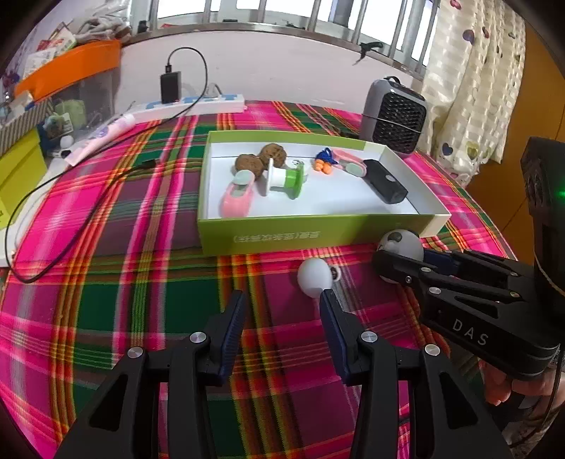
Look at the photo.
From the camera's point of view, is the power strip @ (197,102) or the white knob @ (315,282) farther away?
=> I'd go with the power strip.
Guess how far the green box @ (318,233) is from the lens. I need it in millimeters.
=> The depth is 153 millimeters.
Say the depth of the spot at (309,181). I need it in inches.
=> Depth: 9.0 inches.
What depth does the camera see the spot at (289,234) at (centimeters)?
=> Depth: 14.7 centimeters.
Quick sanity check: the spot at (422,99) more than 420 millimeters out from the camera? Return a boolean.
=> false
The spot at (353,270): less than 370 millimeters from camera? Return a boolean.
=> true
